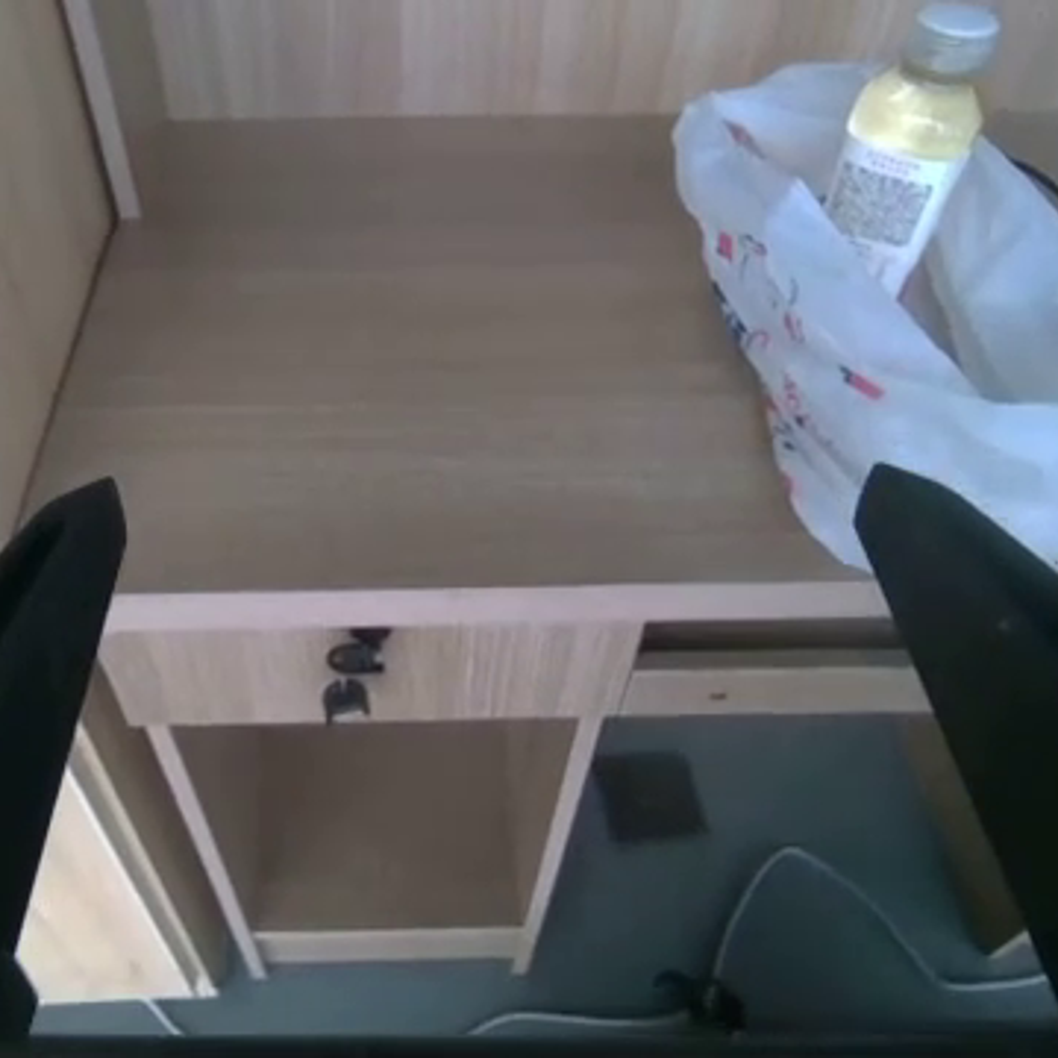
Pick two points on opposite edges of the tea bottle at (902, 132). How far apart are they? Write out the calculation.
True size ~ 6.0 cm
Opposite edges: (854, 109), (963, 161)
Size in the image = sqrt((963 - 854)**2 + (161 - 109)**2) = 121 px
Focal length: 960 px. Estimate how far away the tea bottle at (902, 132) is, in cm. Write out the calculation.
Distance from the camera = focal length * true size / size in the image = 960 * 6.0 / 121 = 47.6 cm
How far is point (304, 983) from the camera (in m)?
0.997
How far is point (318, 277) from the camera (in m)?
0.608
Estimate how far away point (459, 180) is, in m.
0.679
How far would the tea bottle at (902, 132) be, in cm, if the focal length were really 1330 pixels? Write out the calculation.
Distance from the camera = focal length * true size / size in the image = 1330 * 6.0 / 121 = 66.0 cm
